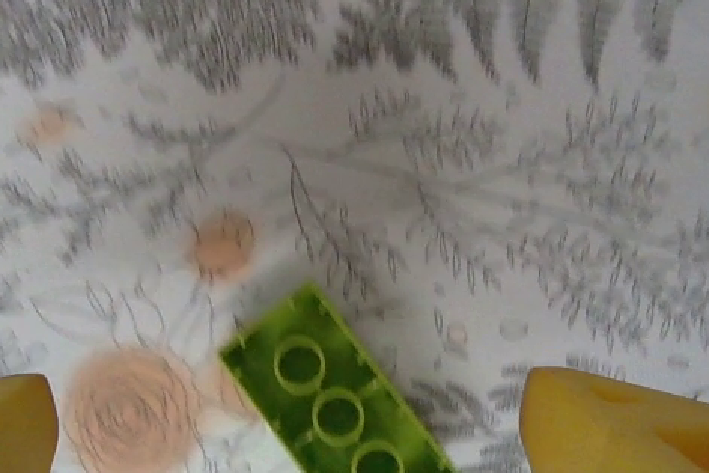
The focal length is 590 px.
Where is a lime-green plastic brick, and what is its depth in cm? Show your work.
Location: (378, 470)
Edges: (292, 457), (391, 383)
Apparent span = sqrt((391 - 292)^2 + (457 - 383)^2) = 124 px
True span ≈ 3.1 cm
Distance from the camera = focal length * true span / apparent span = 590 * 3.1 / 124 = 14.8 cm
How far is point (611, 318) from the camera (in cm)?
17.0
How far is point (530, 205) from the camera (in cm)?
17.6
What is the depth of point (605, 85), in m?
0.181
